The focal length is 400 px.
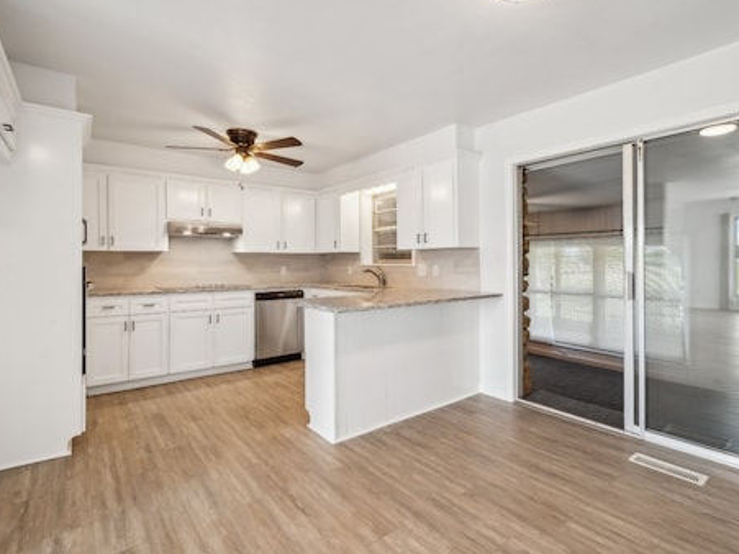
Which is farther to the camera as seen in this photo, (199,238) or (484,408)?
(199,238)

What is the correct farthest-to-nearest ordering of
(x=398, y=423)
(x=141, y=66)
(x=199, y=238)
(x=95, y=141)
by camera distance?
(x=199, y=238)
(x=95, y=141)
(x=398, y=423)
(x=141, y=66)

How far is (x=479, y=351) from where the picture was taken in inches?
156

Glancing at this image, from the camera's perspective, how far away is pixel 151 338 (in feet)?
13.6

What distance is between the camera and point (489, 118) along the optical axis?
11.9 feet

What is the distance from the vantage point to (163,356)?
4.23 metres

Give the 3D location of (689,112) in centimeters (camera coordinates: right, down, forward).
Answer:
(210, -110, 252)

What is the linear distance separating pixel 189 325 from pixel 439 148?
3.28m

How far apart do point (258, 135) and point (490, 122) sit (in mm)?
2366

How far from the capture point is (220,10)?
78.3 inches

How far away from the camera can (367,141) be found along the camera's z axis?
4.34m

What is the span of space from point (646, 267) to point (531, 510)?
73.6 inches

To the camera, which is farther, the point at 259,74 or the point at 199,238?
the point at 199,238

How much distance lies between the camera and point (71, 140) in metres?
2.58

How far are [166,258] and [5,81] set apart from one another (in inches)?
113

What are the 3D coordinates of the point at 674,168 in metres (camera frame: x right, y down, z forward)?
(2.12, -0.77, 2.69)

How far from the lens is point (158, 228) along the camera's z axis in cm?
445

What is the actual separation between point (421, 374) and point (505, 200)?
1759 mm

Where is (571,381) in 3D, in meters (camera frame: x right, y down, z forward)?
(2.07, 1.05, 4.15)

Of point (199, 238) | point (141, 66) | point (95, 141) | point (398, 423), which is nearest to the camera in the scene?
point (141, 66)

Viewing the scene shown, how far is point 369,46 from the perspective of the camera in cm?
235

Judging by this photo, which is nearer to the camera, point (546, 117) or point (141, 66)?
point (141, 66)

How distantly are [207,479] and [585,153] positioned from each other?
141 inches
